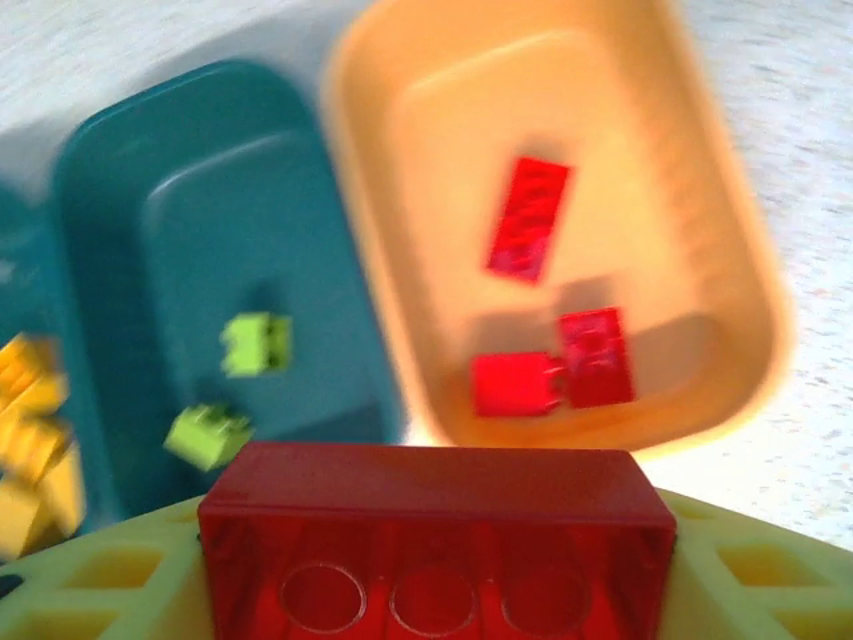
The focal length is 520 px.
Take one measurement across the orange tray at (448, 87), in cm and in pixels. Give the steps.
Real size ~ 16.6 cm
Edges: (368, 272), (736, 163)
Apparent size = sqrt((736 - 368)**2 + (272 - 163)**2) = 384 px
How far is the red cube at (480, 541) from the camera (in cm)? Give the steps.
Real size ~ 6.0 cm
Edges: (201, 541), (673, 541)
Apparent size = 673 - 201 = 472 px
Depth = focal length * real size / apparent size = 520 * 6.0 / 472 = 6.6 cm
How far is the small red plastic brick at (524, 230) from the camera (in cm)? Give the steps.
Real size ~ 6.2 cm
Edges: (511, 276), (545, 161)
Apparent size = sqrt((545 - 511)**2 + (276 - 161)**2) = 120 px
Depth = focal length * real size / apparent size = 520 * 6.2 / 120 = 26.9 cm
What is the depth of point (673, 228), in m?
0.276
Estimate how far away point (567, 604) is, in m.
0.067
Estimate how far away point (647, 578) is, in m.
0.066
